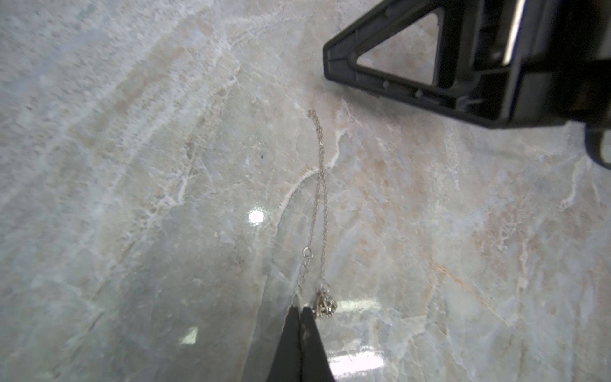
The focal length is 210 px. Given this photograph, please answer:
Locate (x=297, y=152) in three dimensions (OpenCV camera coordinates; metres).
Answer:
(-0.002, -0.021, 0.118)

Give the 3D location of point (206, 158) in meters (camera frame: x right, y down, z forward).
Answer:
(-0.046, -0.016, 0.103)

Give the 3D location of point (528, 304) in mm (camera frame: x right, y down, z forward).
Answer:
(153, 69, 143)

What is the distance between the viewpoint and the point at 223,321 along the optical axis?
0.295ft

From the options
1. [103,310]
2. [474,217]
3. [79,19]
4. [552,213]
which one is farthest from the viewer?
[552,213]

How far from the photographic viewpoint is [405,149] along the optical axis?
141 mm

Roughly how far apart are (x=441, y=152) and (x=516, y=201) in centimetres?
7.4

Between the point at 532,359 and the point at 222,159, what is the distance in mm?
218

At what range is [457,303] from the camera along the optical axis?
12.6 cm

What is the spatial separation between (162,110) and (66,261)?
68 millimetres

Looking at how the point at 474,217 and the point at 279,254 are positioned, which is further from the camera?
the point at 474,217

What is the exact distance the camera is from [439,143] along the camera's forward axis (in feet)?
0.50

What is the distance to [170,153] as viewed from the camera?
0.10 metres

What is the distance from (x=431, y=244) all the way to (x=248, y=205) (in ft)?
0.36

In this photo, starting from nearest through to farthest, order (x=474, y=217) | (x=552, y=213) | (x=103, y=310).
(x=103, y=310) < (x=474, y=217) < (x=552, y=213)

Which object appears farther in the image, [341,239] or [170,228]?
[341,239]

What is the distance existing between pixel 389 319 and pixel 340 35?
0.14m

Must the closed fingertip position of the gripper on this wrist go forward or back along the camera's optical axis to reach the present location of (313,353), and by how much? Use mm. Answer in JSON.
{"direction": "back", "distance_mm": 28}

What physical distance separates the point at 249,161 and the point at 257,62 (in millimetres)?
57

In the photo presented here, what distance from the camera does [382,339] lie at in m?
0.11

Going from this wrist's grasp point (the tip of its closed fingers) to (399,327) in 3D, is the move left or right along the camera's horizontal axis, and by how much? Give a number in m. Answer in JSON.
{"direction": "right", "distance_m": 0.052}

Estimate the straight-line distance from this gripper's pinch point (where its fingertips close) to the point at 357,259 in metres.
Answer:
0.04

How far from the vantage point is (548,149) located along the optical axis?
0.630 ft

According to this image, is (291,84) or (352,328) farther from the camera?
(291,84)

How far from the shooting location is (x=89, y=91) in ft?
0.31

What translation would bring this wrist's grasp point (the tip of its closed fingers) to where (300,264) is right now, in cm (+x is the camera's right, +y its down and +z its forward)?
(0.0, -1.8, 1.0)

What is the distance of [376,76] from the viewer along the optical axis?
0.337ft
